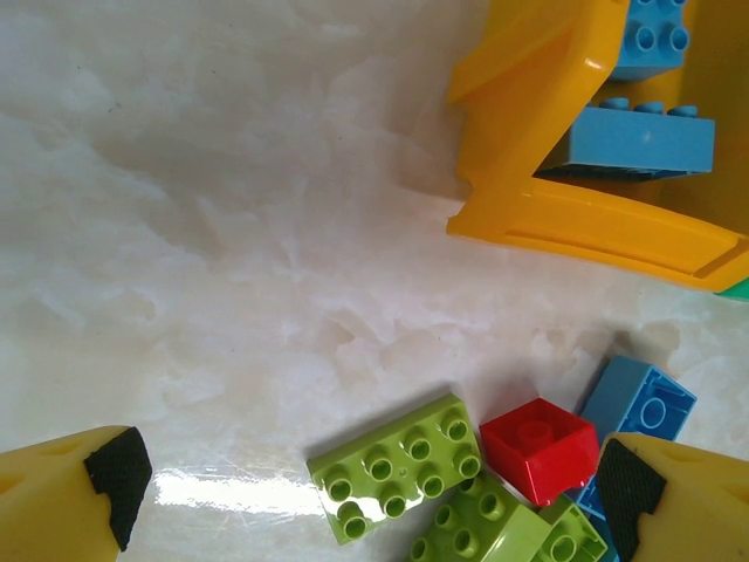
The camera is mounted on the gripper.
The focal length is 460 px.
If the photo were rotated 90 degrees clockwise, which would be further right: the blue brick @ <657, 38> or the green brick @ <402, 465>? the blue brick
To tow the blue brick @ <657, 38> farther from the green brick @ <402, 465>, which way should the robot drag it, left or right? right
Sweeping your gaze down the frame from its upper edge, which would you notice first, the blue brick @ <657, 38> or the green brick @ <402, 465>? the blue brick
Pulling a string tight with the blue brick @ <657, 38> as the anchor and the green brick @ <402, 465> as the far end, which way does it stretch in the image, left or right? left
